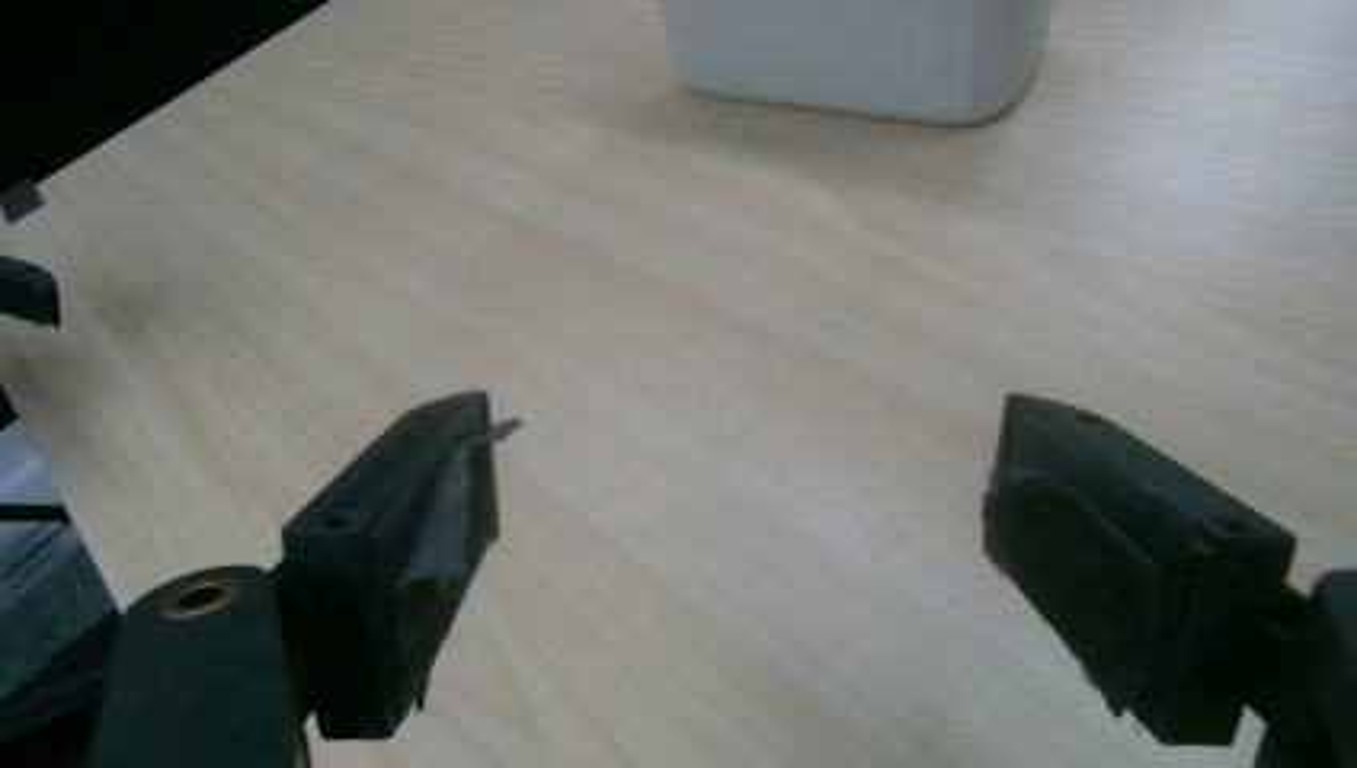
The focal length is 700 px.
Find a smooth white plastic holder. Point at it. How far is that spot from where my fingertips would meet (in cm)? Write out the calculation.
Where the fingertips would meet: pixel (732, 424), depth ≈ 11.2 cm
Smooth white plastic holder: pixel (907, 59), depth ≈ 23.8 cm
Ahead = object depth - fingertip depth = 23.8 - 11.2 = 12.6 cm
Right of the fingertips ≈ 7.0 cm
Down from the fingertips ≈ -11.8 cm
Total distance = √(ahead² + right² + down²) = √(12.6² + 7.0² + (-11.8)²) = 18.6 cm
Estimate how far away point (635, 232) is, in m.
0.26
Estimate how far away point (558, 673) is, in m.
0.17
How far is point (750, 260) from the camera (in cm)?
23.9
